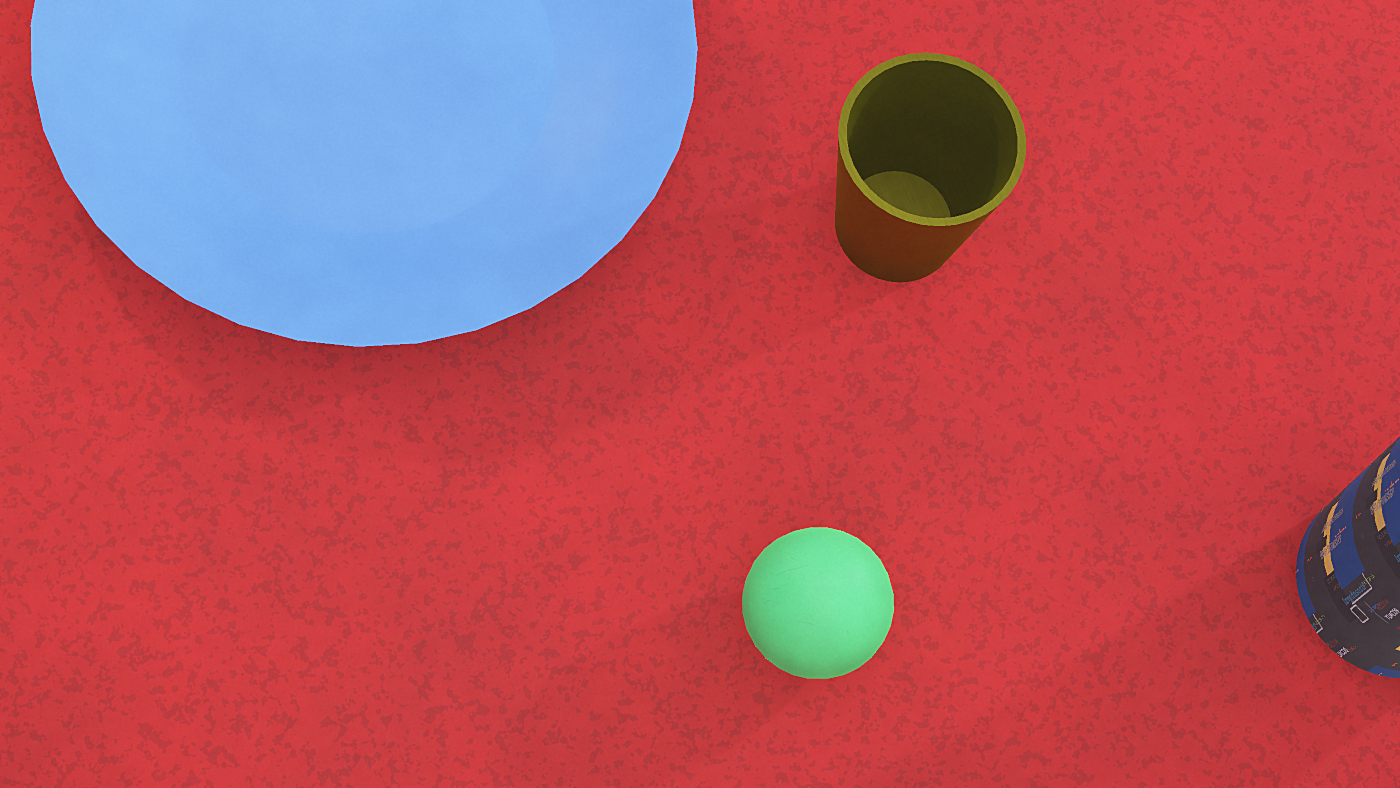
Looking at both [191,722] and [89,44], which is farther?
[89,44]

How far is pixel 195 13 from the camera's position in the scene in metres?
1.033

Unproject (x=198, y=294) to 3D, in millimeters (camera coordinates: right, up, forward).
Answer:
(-179, 36, 974)

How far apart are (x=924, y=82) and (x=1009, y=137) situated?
0.125 ft

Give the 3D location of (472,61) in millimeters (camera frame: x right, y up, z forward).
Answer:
(-87, 126, 1038)

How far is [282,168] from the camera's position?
101.5 centimetres

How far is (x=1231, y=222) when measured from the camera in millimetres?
1051

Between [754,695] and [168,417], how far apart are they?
0.233 m

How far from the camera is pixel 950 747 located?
97.0 centimetres

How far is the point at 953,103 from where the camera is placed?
99.4 cm

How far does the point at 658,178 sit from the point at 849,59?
103mm

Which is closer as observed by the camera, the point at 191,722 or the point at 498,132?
the point at 191,722

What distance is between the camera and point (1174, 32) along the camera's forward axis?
3.532 feet

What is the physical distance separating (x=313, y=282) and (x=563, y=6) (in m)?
0.150

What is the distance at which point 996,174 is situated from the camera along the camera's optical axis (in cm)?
98.6

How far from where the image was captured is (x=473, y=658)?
0.964 m
